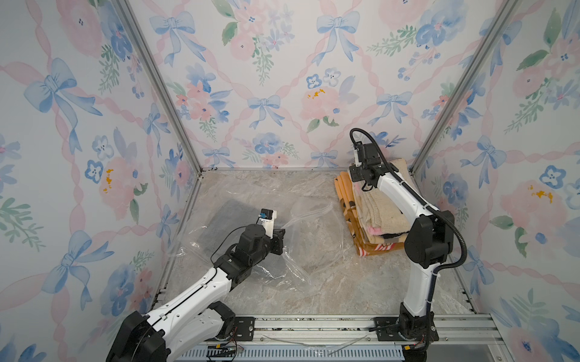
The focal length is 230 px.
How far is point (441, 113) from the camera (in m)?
1.008
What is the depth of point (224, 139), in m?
1.127
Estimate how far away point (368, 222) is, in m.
0.865
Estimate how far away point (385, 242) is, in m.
0.874
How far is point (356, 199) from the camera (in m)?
1.030
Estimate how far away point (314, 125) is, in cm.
107.5
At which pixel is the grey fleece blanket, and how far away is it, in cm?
(224, 217), 98.9 cm
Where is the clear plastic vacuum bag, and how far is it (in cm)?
(314, 233), 99.5 cm
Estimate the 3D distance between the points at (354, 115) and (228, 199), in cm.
70.6
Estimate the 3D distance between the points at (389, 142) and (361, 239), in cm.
54.2
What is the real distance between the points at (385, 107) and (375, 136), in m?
0.152
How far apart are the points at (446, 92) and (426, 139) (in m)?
0.238
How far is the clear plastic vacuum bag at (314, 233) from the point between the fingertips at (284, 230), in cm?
22.5
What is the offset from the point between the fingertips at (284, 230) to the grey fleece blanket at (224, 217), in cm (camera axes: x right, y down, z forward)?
-26.8, -2.8, 17.6
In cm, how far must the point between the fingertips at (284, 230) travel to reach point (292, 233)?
6.8
